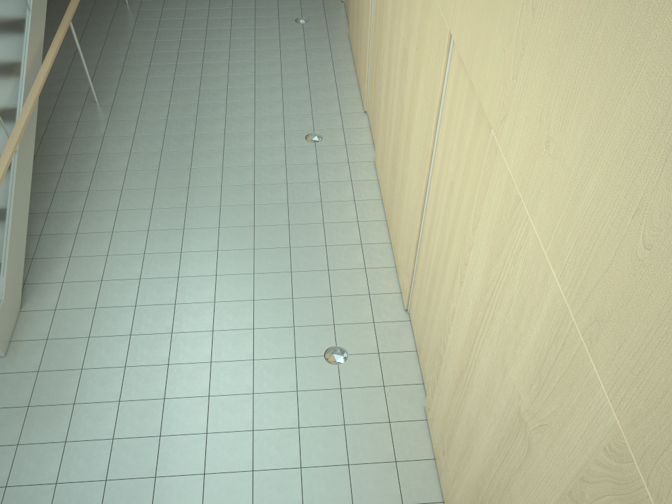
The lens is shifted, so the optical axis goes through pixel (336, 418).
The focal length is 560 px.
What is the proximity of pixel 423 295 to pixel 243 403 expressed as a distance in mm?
1509

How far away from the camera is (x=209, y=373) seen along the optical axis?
420 centimetres

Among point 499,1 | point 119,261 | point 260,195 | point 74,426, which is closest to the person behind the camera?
point 499,1

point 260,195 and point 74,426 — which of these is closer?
point 74,426

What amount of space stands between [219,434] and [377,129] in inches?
139

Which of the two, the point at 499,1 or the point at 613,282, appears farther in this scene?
the point at 499,1

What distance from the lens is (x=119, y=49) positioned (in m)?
7.11

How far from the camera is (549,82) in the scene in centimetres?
181

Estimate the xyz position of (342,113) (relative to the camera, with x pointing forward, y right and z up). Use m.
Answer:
(6.29, 0.08, 3.44)

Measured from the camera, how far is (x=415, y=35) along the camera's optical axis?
362 centimetres

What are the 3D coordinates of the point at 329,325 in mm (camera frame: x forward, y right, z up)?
(4492, -56, 755)

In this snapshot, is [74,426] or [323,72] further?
[323,72]

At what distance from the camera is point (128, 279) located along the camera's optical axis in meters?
4.77

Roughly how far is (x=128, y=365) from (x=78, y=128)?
353 centimetres

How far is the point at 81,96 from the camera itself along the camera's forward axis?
646 centimetres

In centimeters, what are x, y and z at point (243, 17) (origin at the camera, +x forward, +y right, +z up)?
(768, -128, 553)

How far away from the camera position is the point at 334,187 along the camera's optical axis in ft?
18.1

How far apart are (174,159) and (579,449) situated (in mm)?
5445

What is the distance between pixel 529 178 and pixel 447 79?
57.6 inches

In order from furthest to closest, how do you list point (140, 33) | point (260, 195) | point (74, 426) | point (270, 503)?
point (140, 33), point (260, 195), point (74, 426), point (270, 503)

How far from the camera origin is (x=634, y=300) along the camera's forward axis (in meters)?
1.42

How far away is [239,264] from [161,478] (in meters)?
2.14

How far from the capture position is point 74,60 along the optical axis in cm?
693
